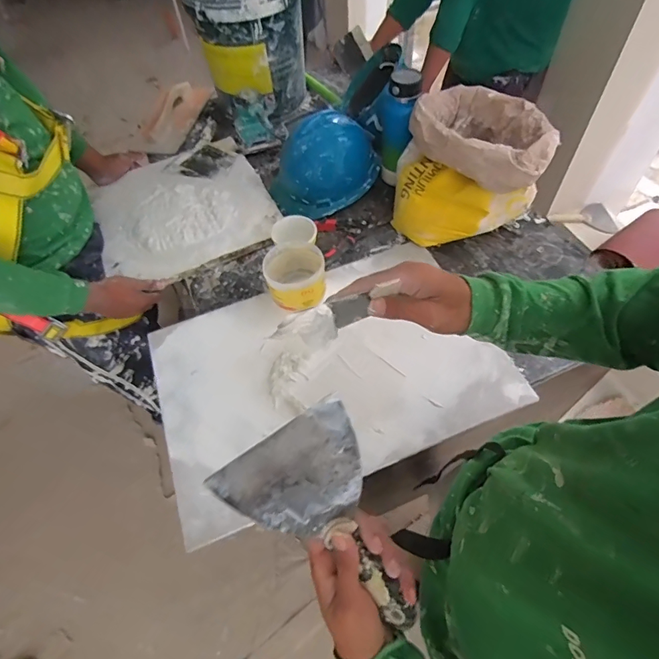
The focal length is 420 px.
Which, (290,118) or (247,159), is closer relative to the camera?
(247,159)

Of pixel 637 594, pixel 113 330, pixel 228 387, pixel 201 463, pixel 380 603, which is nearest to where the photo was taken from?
pixel 637 594

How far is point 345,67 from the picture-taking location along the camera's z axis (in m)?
1.250

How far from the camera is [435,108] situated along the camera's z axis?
86.7 centimetres

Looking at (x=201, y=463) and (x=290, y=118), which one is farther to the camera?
(x=290, y=118)

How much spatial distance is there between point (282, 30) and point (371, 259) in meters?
0.644

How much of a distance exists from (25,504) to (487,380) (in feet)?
4.557

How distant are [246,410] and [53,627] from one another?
3.645ft

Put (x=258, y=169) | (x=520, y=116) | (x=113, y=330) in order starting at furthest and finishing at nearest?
(x=258, y=169) → (x=113, y=330) → (x=520, y=116)

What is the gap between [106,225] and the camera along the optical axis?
39.49 inches

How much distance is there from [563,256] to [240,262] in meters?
0.687

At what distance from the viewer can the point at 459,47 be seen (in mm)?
1223

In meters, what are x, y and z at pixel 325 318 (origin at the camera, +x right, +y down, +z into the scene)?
(-0.004, -0.009, 0.344)

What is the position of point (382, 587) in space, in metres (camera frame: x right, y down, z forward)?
(0.046, 0.224, 0.365)

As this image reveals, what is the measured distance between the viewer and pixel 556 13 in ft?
4.049

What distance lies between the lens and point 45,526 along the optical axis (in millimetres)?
1284

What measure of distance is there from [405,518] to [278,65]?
4.521ft

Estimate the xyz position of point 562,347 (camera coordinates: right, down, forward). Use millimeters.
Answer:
(233, 18, 420)

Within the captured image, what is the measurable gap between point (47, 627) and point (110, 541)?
0.269 m

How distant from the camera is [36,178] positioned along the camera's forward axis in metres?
0.714

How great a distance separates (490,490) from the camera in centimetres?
42.6

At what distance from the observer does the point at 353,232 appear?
93.0cm

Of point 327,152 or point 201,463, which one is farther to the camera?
point 327,152
